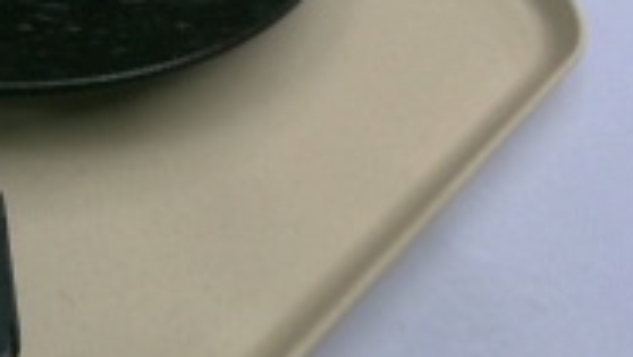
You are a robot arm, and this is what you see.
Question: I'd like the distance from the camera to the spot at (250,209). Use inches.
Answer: 7.1

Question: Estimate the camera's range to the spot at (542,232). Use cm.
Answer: 21.0

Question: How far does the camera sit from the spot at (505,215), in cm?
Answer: 20.9

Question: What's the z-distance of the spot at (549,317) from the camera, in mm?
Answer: 195

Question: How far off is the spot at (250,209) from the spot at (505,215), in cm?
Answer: 7.4

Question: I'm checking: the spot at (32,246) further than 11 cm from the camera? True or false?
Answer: true

